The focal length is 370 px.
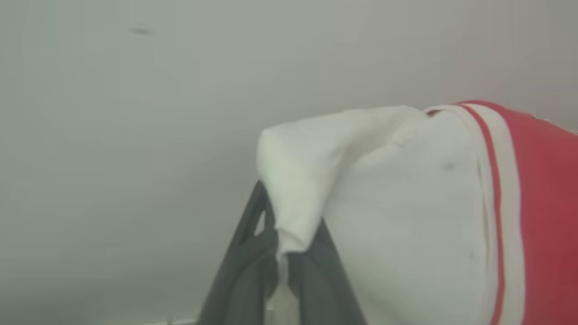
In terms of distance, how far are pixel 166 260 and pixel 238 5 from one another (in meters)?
0.20

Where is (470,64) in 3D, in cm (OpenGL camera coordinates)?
(14.6, 7.9, -29.1)

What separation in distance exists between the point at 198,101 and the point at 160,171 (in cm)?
6.3

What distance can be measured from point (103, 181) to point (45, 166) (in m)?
0.04

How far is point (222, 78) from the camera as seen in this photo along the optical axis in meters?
0.28

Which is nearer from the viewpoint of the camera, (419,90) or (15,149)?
(15,149)

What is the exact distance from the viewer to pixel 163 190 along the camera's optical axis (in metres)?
0.27

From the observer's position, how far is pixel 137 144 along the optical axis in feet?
0.94

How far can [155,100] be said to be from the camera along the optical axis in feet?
0.95

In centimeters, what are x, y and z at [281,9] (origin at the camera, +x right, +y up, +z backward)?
(-0.5, 10.9, -26.0)

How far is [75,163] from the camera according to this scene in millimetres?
257

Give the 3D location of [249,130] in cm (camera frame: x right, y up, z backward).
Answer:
(-3.3, 2.7, -30.6)

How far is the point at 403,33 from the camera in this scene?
274 millimetres

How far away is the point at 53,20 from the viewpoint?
0.829ft

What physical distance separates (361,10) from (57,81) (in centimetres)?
23.2

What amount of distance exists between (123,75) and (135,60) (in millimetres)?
15

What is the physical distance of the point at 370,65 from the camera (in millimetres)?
286

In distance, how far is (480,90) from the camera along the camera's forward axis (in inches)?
11.99

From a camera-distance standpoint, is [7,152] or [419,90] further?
[419,90]

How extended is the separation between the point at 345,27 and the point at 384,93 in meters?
0.06
